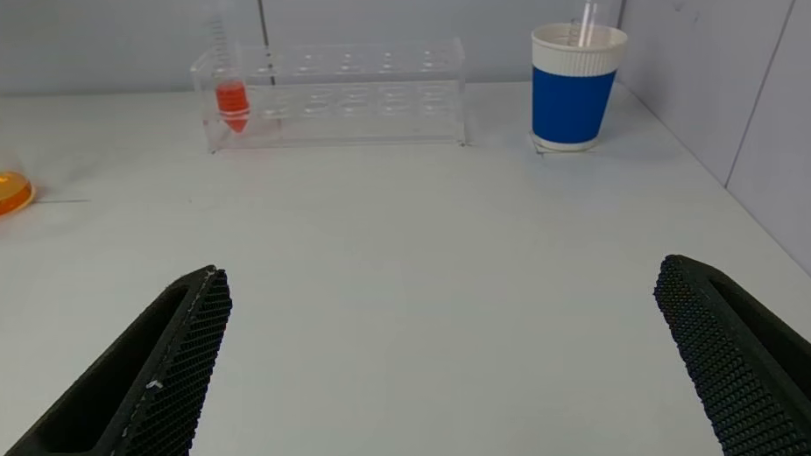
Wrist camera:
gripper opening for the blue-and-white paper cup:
6.3 cm.
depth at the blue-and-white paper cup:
45.1 cm.
